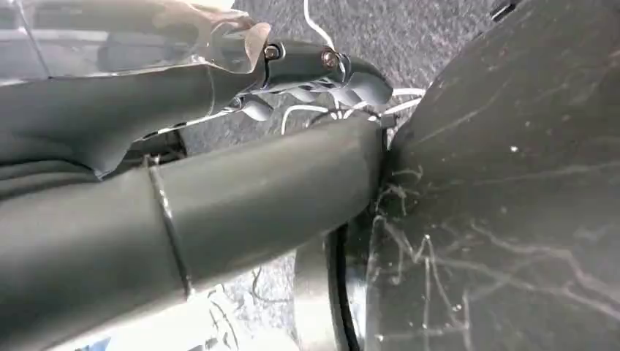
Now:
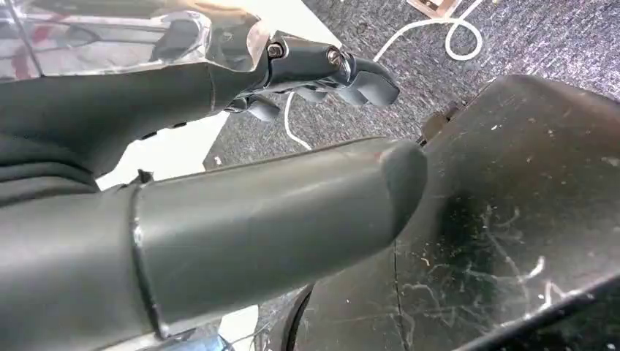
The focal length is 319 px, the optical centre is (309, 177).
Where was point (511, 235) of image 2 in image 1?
on the gripper
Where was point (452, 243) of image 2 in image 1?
on the gripper
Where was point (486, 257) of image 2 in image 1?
on the gripper
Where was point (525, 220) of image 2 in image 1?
on the gripper
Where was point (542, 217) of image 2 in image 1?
on the gripper
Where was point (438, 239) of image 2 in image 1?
on the gripper
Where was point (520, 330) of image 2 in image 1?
on the gripper
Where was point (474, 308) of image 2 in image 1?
on the gripper
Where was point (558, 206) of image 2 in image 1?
on the gripper
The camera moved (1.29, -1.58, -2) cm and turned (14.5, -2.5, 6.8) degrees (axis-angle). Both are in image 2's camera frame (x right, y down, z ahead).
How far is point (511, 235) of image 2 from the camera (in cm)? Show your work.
Match in image 1: it moves with the camera, so can't triangulate
Depth ≈ 3.7 cm
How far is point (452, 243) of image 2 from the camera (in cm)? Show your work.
Match in image 1: it moves with the camera, so can't triangulate
Depth ≈ 4.5 cm
